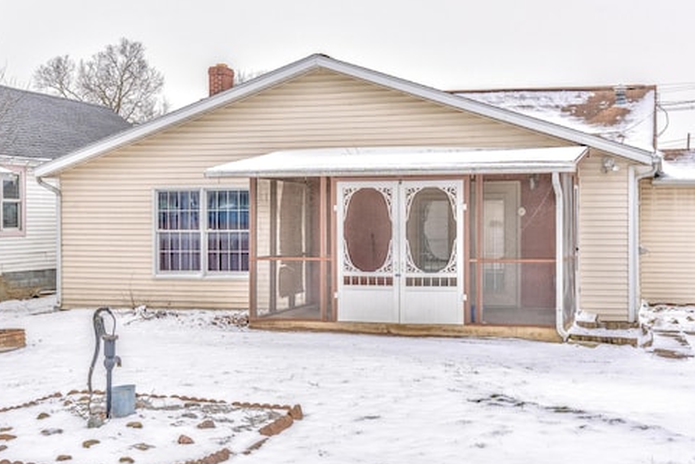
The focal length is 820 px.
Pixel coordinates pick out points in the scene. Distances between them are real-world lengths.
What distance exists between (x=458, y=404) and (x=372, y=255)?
21.0 ft

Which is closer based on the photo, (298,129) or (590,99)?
(298,129)

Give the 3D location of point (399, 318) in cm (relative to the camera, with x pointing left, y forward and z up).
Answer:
(-75, 1189, -126)

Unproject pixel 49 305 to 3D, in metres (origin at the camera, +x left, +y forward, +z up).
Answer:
(6.10, 16.47, -1.51)

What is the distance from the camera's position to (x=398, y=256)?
38.8ft

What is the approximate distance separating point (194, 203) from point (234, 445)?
29.6 feet

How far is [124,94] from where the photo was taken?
45.3 metres

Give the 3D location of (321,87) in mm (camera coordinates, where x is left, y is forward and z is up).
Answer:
(447, 13977, 2470)

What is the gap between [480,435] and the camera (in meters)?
6.30

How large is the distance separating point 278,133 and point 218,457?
9193 millimetres

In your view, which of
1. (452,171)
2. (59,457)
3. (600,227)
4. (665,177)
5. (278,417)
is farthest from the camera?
(665,177)

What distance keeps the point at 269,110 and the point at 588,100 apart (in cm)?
741

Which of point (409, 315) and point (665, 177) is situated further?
point (665, 177)

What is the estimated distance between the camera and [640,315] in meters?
14.7

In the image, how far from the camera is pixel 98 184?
1482 cm

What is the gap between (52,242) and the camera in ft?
63.0

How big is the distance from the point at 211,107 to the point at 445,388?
7.76m

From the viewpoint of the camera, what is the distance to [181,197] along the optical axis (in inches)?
573

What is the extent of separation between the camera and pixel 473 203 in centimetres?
1282

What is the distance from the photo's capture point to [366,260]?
536 inches

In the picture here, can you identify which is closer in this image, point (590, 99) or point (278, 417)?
point (278, 417)

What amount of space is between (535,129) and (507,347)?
3.76 m

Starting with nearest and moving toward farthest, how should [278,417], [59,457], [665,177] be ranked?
[59,457] < [278,417] < [665,177]
